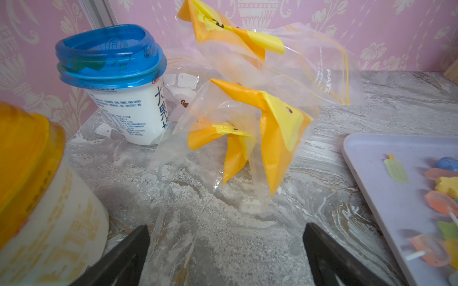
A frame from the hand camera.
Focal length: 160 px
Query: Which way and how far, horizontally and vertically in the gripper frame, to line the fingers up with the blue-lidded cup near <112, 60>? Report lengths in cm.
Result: Go 10.1 centimeters to the left and 8.3 centimeters up.
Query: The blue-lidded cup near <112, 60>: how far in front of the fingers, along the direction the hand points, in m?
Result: 0.094 meters along the approach axis.
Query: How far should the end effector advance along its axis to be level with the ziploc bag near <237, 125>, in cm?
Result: Approximately 8.0 centimeters.
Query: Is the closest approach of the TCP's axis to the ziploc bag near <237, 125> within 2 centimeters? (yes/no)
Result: no
